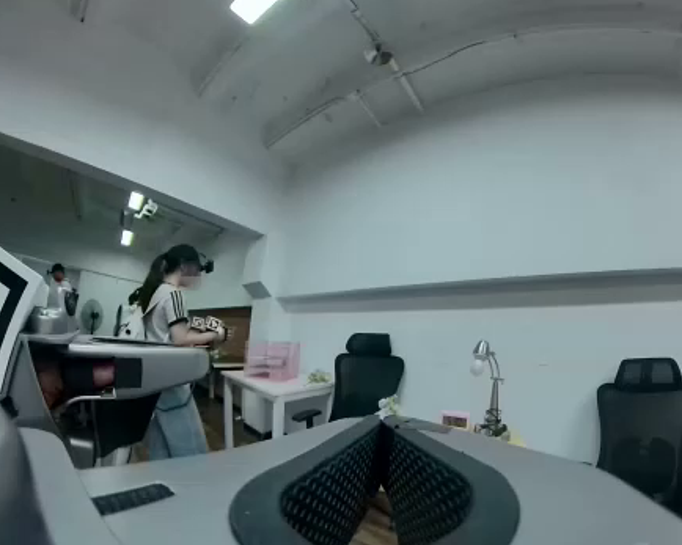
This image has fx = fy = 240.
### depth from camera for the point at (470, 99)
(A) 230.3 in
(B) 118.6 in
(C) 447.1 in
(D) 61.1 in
(D)

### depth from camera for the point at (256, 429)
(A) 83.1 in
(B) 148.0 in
(A)

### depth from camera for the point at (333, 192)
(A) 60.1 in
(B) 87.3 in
(B)

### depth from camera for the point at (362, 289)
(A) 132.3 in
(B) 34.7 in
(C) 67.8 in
(C)

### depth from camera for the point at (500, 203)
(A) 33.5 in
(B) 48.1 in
(B)

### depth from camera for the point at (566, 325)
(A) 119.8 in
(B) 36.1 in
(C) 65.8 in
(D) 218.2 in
(B)

